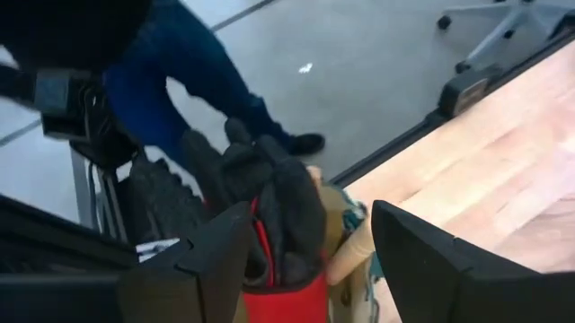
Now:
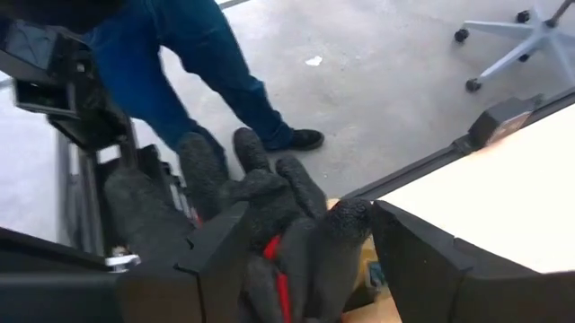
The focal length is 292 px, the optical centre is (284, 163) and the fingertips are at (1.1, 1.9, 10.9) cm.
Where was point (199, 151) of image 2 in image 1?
[197, 141]
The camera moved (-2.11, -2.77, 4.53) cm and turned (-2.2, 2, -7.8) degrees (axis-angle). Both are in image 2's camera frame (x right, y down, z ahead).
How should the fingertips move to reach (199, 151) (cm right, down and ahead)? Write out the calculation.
Same point in image 1: (197, 141)
Lens distortion: small
Corrected for the turn = (197, 141) rotated by (2.2, -2, 7.8) degrees = (190, 117)
Parallax in y = 117 - 151 = -34 px
Pixels from centre = 117 - 163 = -46 px
Depth = (focal length * move down - pixels from centre * move ahead) / parallax = (292 * (-2.77) - (-46) * 4.53) / (-34) = (-808.84 - (-208.38)) / (-34) = -600.46 / (-34) = 17.7 cm
Right of the camera = (x - centre x) * depth / focal length = (199 - 284) * 17.7 / 292 = -5.2 cm
Down from the camera = (y - centre y) * depth / focal length = (151 - 163) * 17.7 / 292 = -0.7 cm
Offset = (right, down, depth) - fingertips = (-5.2, -0.7, 17.7) - (1.1, 1.9, 10.9) = (-6.3, -2.6, 6.8) cm
Between the fingers? no
